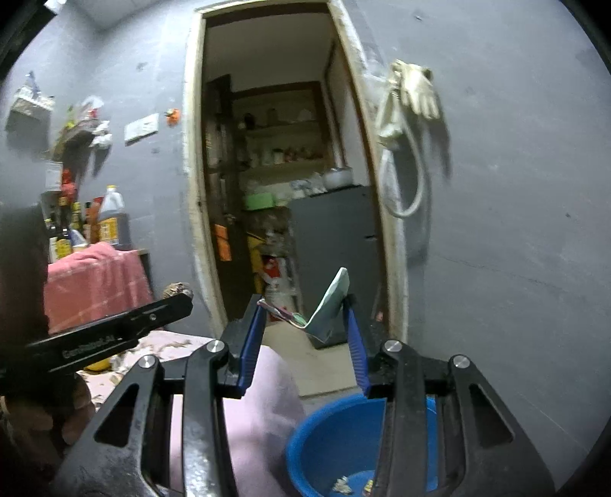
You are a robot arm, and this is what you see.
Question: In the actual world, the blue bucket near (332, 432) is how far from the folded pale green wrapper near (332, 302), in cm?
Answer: 41 centimetres.

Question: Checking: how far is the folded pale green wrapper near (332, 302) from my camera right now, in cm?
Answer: 11 centimetres.

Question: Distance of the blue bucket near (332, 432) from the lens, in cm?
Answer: 34 centimetres.

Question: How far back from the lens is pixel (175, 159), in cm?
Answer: 76 centimetres.

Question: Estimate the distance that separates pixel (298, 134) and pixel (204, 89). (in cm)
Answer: 130 centimetres.

